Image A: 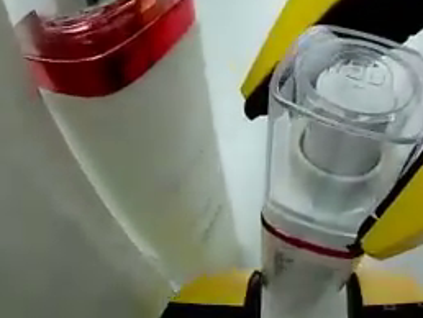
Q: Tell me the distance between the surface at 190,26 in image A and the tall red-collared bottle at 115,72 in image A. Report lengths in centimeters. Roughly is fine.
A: 2
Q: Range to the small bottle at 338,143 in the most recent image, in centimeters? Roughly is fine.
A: 6
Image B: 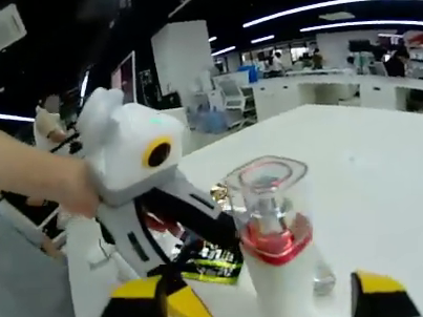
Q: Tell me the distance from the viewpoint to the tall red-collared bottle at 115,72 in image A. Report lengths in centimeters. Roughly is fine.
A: 6
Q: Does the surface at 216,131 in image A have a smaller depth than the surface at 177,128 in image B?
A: no
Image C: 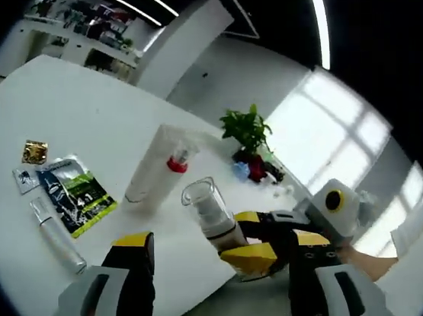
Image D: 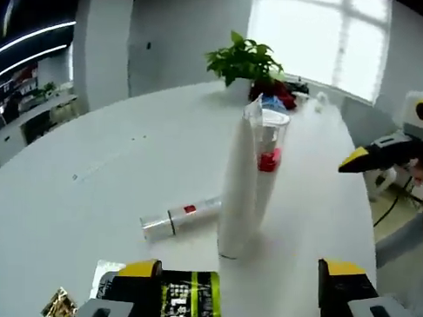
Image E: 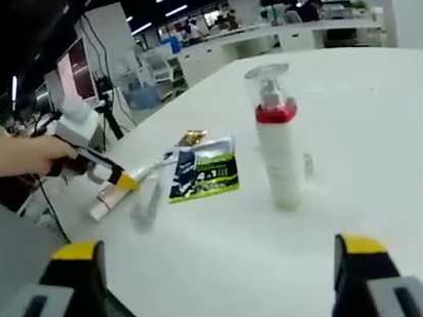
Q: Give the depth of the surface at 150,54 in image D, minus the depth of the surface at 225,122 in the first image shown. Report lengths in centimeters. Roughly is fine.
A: 234
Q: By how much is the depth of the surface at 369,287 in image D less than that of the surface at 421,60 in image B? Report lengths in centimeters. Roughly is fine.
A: 282
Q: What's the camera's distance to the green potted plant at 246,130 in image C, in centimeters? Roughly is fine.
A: 101
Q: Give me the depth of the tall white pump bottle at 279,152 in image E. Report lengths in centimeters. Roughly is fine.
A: 21
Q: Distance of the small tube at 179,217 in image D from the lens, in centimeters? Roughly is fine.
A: 23
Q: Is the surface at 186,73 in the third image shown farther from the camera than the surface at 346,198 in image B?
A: yes
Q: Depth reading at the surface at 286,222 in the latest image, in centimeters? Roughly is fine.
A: 23
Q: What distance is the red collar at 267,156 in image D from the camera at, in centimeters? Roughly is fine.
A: 16
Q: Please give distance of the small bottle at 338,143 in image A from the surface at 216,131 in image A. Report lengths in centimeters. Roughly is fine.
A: 16
